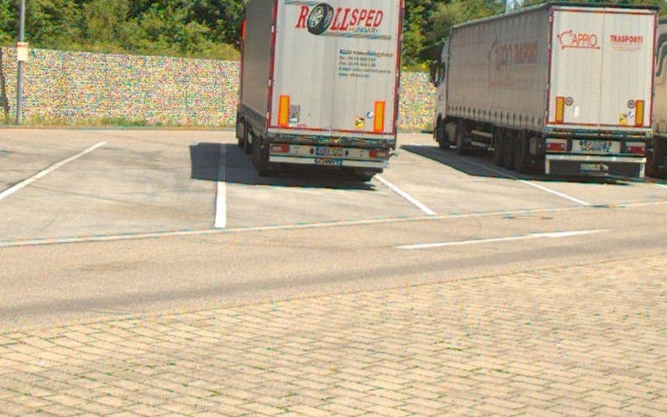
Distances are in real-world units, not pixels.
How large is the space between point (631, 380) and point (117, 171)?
21.4 m

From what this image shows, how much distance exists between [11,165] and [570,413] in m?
22.5

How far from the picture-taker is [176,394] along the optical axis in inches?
272

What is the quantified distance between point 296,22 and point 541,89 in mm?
8412

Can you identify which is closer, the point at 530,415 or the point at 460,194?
the point at 530,415

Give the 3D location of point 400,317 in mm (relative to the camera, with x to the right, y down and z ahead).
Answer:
(465, 726, 9739)

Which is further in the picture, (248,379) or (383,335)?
(383,335)

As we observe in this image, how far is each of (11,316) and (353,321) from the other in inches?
98.6

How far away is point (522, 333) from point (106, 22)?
153 feet

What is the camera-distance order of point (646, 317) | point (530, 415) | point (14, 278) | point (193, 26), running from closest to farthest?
point (530, 415) < point (646, 317) < point (14, 278) < point (193, 26)

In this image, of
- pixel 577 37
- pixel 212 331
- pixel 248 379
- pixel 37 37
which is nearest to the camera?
pixel 248 379

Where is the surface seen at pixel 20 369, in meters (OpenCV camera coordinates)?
(-1.68, 0.82, 7.35)

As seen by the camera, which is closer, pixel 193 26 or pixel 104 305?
pixel 104 305

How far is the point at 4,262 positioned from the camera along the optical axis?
45.2 ft

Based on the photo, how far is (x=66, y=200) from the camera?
21583mm

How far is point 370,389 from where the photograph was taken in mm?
7325

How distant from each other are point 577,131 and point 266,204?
12096mm

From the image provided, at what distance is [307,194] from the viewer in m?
25.0

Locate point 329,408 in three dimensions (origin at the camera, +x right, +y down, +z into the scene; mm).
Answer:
(-20, 928, 6810)

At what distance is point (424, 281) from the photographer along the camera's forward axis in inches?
454

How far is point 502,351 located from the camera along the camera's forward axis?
852 centimetres

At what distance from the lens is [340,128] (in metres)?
26.7

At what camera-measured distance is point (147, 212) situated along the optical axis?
2028 centimetres
